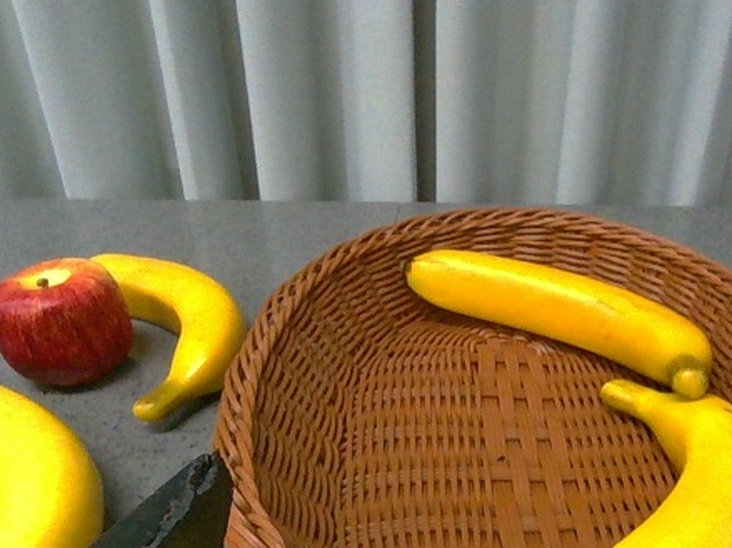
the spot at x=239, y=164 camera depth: 68.0 cm
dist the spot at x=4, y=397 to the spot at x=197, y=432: 9.1 cm
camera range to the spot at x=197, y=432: 34.7 cm
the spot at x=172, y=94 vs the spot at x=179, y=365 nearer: the spot at x=179, y=365
